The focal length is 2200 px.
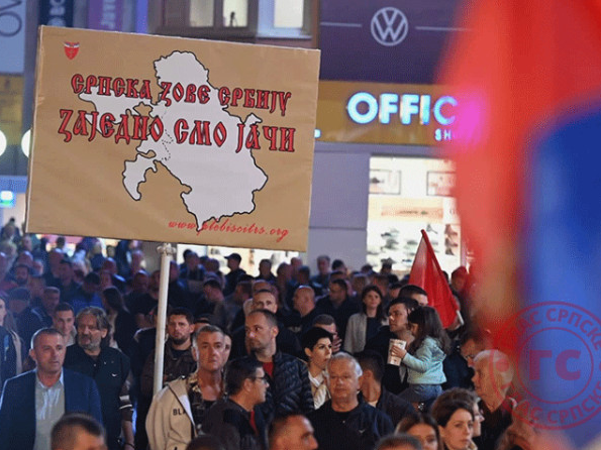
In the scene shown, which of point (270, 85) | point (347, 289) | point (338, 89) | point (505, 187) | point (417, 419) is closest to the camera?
point (505, 187)

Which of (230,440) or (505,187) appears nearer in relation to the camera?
(505,187)

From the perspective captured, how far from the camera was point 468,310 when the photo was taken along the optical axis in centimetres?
2447

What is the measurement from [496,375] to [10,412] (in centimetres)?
323

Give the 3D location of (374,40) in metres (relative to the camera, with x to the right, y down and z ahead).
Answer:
(1.51, -3.79, 45.20)

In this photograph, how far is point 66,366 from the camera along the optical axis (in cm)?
1644

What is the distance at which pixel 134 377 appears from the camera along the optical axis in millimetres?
19844

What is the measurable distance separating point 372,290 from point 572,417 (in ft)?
52.6

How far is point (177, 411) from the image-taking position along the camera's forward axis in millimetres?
13141

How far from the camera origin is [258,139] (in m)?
13.3

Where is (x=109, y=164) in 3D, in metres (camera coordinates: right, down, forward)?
(-1.12, -0.35, 12.97)

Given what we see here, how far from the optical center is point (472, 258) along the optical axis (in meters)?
7.14

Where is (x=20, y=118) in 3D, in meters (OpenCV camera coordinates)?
(-8.45, -3.22, 66.62)

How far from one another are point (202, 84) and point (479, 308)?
198 inches

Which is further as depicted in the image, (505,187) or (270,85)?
(270,85)

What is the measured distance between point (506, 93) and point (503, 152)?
217 mm

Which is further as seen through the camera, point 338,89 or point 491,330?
point 338,89

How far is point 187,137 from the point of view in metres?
13.2

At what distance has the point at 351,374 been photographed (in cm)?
1274

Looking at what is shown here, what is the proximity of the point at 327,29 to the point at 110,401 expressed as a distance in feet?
97.0

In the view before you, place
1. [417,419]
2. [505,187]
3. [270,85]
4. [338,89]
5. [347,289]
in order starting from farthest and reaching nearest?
[338,89], [347,289], [270,85], [417,419], [505,187]

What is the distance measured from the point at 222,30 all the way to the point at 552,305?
39.9 meters

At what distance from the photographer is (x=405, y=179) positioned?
45.5 m
